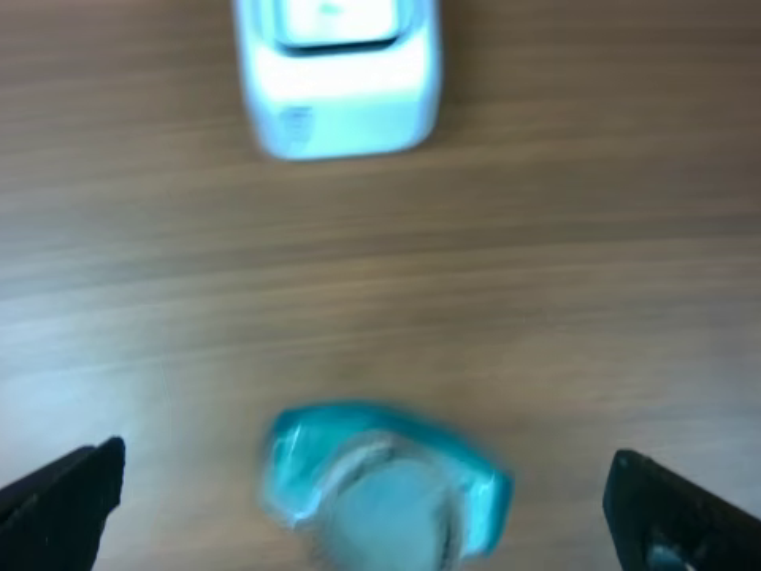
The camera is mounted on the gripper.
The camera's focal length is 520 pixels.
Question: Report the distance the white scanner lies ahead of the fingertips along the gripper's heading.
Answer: 20.4cm

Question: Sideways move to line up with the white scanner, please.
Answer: left 1.0cm

